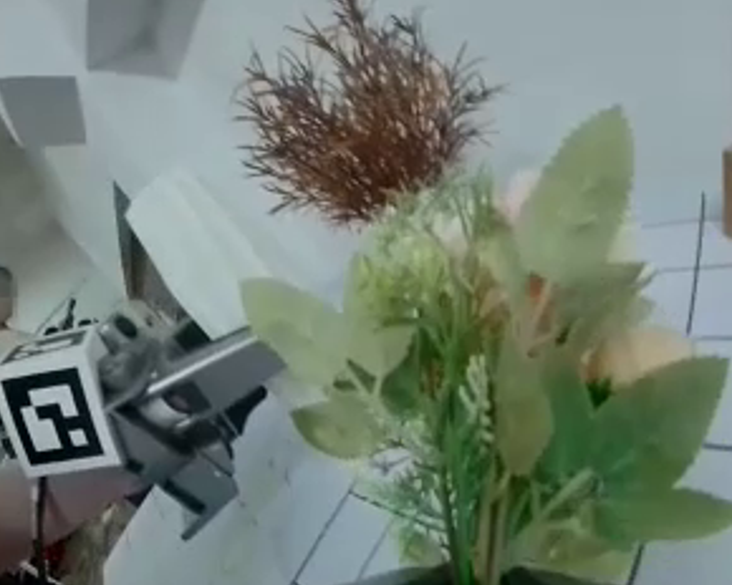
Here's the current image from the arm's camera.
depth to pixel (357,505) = 22 centimetres
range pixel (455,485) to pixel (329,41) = 34 centimetres
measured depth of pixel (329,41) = 31 centimetres
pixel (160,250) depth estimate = 23 centimetres
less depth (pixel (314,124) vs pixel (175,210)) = pixel (175,210)
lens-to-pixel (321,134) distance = 32 centimetres
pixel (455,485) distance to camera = 9 centimetres
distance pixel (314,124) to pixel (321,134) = 1 centimetre
